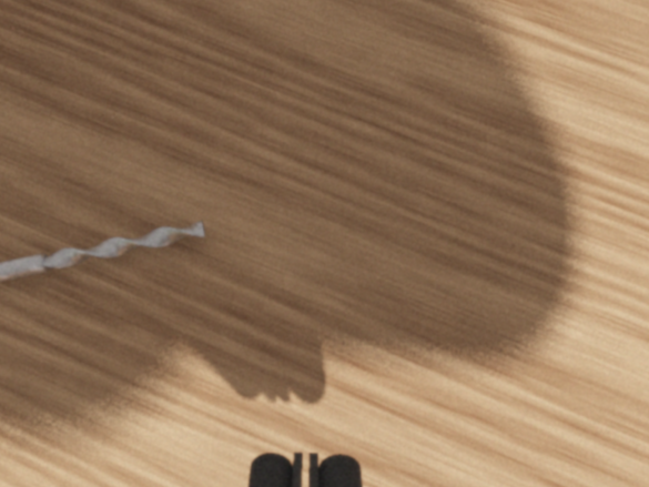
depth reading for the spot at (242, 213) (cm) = 14
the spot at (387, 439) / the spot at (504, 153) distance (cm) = 6
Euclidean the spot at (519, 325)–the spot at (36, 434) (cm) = 10
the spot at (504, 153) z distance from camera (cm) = 14
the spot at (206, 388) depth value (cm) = 13
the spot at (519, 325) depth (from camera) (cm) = 13
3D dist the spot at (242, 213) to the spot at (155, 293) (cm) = 2
